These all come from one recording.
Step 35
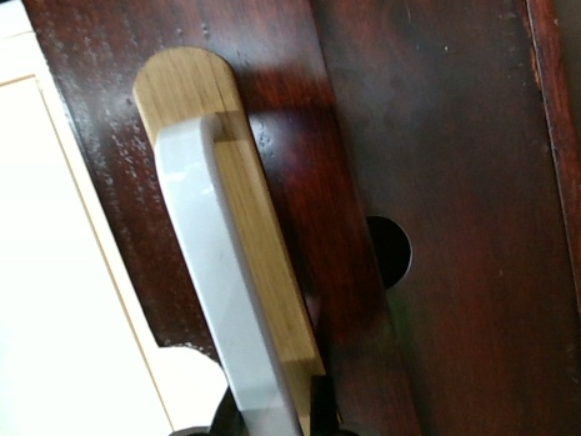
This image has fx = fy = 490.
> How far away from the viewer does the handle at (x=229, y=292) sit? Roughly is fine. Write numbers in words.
eleven centimetres
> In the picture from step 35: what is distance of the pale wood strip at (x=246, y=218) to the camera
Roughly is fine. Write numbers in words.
thirteen centimetres
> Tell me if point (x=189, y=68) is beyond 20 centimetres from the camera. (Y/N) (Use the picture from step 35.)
N
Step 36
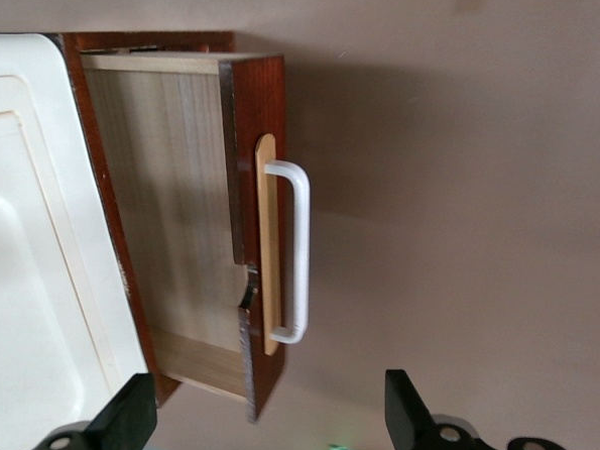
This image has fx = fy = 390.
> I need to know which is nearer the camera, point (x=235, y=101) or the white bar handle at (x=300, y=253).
point (x=235, y=101)
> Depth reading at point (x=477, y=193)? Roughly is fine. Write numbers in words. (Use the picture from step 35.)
twenty-four centimetres
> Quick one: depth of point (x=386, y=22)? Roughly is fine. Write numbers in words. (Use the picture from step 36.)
thirty-five centimetres
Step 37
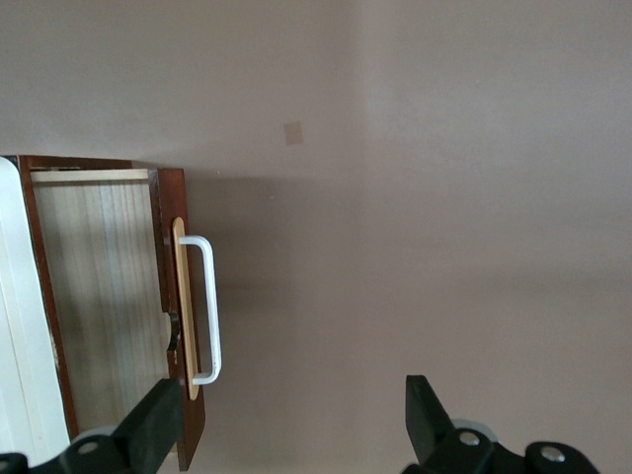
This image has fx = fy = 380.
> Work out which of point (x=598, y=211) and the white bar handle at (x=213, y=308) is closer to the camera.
the white bar handle at (x=213, y=308)
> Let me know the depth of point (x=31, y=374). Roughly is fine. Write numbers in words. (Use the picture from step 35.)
twenty-eight centimetres
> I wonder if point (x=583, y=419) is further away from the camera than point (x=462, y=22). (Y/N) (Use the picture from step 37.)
Y
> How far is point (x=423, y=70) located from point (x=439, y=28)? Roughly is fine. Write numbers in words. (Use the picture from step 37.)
six centimetres
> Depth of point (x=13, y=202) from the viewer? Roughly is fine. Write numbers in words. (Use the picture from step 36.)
twenty-three centimetres
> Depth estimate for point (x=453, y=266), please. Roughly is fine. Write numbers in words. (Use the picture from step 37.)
fifty-six centimetres
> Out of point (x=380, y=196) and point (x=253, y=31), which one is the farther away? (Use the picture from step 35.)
point (x=380, y=196)
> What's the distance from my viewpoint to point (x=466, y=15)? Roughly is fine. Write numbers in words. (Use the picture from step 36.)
thirty-two centimetres
